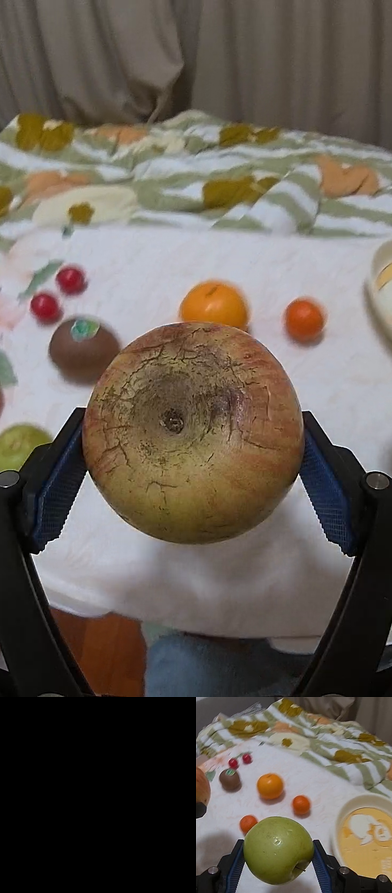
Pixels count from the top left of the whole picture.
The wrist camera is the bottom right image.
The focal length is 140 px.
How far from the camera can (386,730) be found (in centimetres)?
100.7

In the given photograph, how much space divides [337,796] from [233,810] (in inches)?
9.03

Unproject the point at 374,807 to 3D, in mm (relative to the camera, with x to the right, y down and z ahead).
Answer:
(178, 23, 271)

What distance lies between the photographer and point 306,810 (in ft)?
0.831

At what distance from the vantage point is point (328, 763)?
0.714m

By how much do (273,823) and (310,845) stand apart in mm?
31

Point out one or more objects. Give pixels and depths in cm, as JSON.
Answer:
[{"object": "green apple", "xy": [277, 850], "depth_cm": 8.4}]

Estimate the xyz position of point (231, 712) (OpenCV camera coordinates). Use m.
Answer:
(-0.621, -0.895, 1.181)

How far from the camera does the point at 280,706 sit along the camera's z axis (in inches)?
42.75

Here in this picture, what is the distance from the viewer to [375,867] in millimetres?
188

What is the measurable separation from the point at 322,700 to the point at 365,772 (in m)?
1.028

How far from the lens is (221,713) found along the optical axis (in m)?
1.118

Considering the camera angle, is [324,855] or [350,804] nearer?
[324,855]

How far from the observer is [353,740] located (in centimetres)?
93.7

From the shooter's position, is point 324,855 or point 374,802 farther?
point 374,802

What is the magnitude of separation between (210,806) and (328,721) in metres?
1.116

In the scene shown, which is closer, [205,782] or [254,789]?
[205,782]

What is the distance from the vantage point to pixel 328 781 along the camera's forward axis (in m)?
0.341
